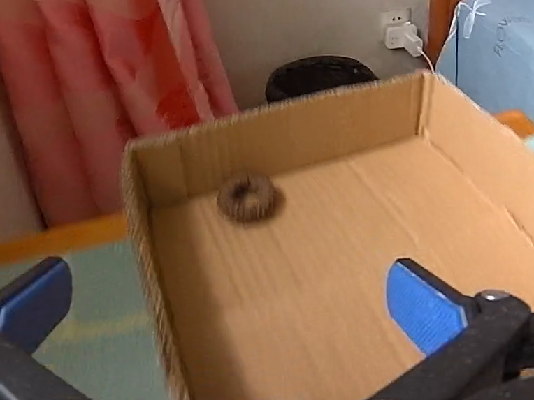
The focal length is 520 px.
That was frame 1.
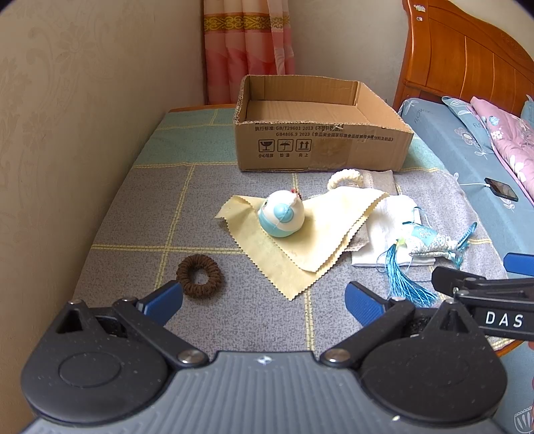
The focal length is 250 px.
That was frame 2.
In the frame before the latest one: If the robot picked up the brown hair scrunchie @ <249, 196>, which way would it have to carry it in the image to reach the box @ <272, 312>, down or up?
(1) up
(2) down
2
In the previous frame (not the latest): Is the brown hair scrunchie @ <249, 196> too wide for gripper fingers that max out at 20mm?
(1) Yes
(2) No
1
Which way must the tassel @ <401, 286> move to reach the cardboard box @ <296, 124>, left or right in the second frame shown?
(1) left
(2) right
1
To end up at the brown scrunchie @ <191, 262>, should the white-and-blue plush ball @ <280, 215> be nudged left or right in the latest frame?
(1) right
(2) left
2
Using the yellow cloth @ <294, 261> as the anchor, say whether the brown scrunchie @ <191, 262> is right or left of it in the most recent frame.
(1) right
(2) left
2
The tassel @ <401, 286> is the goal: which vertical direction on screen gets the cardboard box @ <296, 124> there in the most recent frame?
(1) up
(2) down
2
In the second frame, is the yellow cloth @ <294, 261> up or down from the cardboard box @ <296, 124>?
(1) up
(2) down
2
